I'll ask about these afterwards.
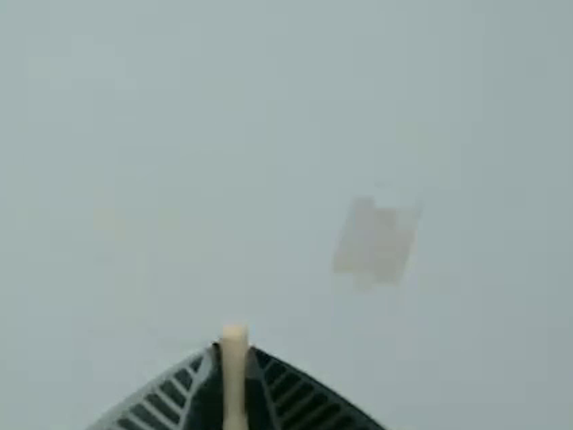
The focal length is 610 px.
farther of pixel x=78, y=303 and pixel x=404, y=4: pixel x=404, y=4
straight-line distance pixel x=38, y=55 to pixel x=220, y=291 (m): 0.179
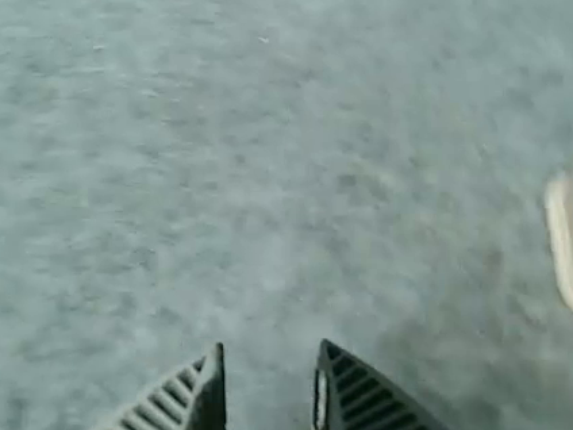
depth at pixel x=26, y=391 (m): 0.166
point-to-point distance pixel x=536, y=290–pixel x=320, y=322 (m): 0.068
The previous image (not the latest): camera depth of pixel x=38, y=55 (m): 0.369
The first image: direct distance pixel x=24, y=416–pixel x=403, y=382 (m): 0.255
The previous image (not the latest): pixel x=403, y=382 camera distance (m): 0.438
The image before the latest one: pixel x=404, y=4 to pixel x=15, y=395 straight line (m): 0.360
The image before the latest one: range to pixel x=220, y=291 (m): 0.399
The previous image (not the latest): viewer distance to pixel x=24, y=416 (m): 0.368
